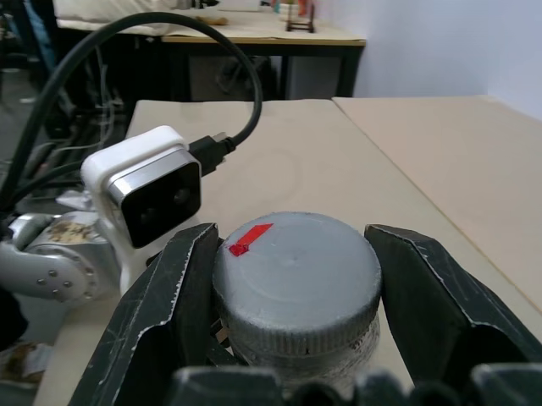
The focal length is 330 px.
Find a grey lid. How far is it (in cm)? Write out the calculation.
Location: (296, 275)
Edges: (213, 283), (380, 283)
Apparent size = 380 - 213 = 167 px
Real size ≈ 4.2 cm
Depth = focal length · real size / apparent size = 330 · 4.2 / 167 = 8.3 cm
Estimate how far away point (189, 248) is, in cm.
7.7
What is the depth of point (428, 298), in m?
0.068
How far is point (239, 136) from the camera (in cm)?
20.6
